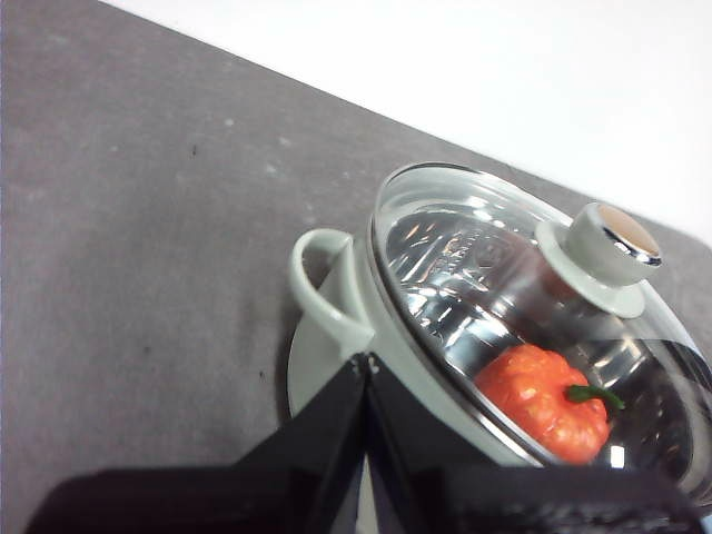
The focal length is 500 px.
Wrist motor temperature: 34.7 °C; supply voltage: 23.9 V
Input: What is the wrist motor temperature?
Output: 34.7 °C
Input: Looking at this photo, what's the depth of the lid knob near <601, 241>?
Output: 0.250 meters.
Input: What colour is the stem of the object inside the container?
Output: Green
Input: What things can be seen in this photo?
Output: A pot with a glass lid, a toy vegetable, a gripper and a grey surface
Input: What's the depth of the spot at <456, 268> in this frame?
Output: 0.387 meters.
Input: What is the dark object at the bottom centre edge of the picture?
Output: The robot's gripper
